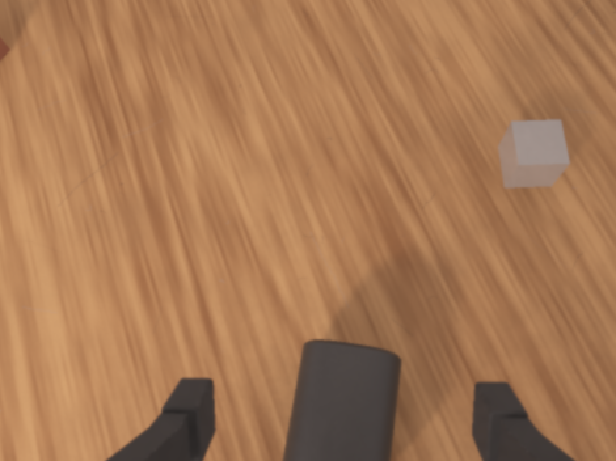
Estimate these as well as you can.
the cube near (532,153) compared to the charger near (342,424), nearer	the charger
pixel (148,321) depth (from camera)	255 millimeters
viewer distance to pixel (520,252)	258 millimeters
range the cube near (532,153) to the charger near (342,424)	149 millimeters
depth at pixel (108,37)	318 millimeters
camera-to-pixel (455,324) distance	247 millimeters
sensor-to-pixel (97,60) distance	312 millimeters
